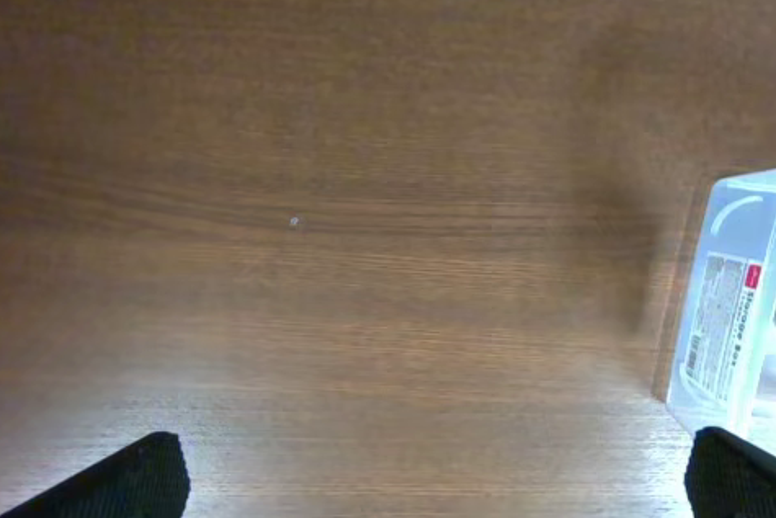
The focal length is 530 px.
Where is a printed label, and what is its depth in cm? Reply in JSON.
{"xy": [718, 352], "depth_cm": 29.5}
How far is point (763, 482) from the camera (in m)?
0.07
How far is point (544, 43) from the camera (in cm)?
33.3
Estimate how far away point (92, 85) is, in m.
0.33
